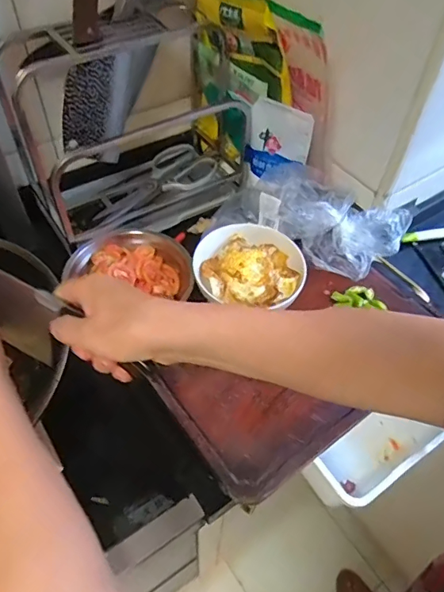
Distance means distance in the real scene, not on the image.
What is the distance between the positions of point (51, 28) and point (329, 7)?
1.332ft

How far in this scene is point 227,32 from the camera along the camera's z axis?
714mm

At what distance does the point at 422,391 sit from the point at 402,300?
40.1 cm

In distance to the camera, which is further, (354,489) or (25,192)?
(25,192)

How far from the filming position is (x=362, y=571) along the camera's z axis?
1173 millimetres

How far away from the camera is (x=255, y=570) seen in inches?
45.68

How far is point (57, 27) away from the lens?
62.5cm

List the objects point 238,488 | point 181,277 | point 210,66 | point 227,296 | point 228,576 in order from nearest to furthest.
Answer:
point 238,488 < point 227,296 < point 181,277 < point 210,66 < point 228,576

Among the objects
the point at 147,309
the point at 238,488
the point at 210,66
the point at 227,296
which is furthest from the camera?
the point at 210,66

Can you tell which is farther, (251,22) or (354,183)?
(354,183)

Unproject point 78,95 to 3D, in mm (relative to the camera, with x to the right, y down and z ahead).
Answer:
(-199, -277, 652)

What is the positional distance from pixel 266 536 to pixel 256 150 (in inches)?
38.88

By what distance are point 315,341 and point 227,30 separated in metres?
0.582

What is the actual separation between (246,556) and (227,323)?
1.072 m

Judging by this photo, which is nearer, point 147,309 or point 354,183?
point 147,309

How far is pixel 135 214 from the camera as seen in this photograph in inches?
30.33

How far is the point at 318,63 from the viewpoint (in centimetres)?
61.6

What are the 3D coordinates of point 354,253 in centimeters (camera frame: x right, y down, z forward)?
(20.3, -6.4, 70.9)

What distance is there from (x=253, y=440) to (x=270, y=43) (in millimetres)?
535

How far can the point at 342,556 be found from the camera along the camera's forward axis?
1195 millimetres

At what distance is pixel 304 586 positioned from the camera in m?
1.154

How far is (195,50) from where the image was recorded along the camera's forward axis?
771 mm

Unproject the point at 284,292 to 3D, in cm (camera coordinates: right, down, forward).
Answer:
(8.5, -0.4, 63.1)
